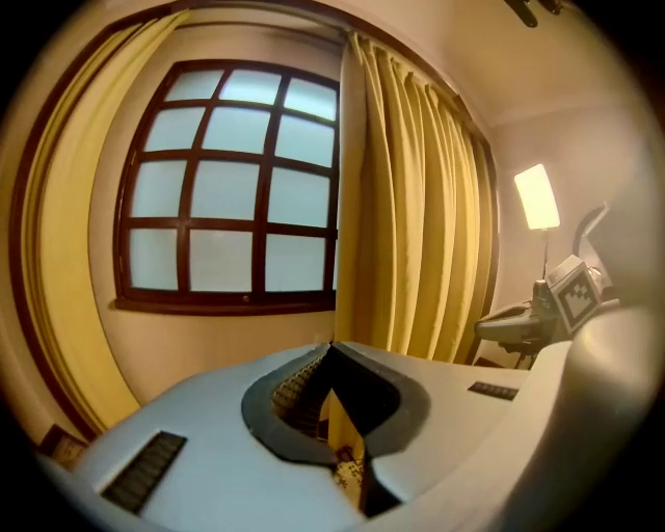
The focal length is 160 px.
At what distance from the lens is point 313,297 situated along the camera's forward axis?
634 millimetres

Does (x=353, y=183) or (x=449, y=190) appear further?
(x=449, y=190)

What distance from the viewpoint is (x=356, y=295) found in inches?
18.71

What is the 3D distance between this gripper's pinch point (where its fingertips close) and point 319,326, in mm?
580

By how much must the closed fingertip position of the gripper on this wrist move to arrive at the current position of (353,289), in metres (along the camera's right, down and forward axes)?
(0.062, 0.021, 0.362)

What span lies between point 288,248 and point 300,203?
0.600 ft

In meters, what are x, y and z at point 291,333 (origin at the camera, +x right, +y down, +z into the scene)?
(-0.160, 0.276, 0.597)

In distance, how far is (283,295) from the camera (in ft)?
1.92

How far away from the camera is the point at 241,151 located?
0.45 meters

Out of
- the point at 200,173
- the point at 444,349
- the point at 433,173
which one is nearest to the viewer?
the point at 200,173

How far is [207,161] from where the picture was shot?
408 mm

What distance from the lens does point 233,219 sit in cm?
48.1

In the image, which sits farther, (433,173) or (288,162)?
(433,173)

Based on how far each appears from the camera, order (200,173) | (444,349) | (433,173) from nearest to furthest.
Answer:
(200,173) < (433,173) < (444,349)

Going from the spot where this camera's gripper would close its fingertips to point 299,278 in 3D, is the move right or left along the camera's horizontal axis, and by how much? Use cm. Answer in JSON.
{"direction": "left", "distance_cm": 13.0}

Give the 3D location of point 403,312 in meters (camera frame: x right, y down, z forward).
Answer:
(0.292, 0.190, 0.582)

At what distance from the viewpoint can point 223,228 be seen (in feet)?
1.54

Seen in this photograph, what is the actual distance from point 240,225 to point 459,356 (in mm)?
1744

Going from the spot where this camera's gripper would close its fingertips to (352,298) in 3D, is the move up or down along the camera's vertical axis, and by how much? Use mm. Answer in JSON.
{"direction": "down", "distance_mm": 50}

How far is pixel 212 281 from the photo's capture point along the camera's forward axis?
1.559 ft

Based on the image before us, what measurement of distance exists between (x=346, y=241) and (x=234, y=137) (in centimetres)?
57.1

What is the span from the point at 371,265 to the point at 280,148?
55.6cm

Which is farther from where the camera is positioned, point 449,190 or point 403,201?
point 449,190

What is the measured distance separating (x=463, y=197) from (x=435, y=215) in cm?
41.2

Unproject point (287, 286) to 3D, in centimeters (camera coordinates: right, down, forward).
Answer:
(-16.9, 8.2, 59.2)

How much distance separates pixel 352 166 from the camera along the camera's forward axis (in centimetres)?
43.9

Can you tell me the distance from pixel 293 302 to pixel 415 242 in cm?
53.4
